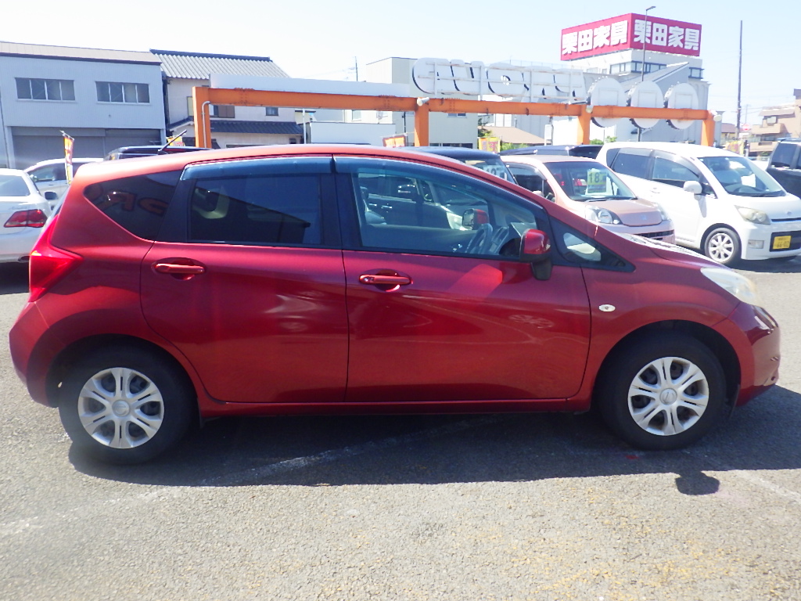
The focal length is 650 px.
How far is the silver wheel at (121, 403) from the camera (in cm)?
308.4
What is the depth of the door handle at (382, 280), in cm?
294.4
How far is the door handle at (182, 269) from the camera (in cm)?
290.6
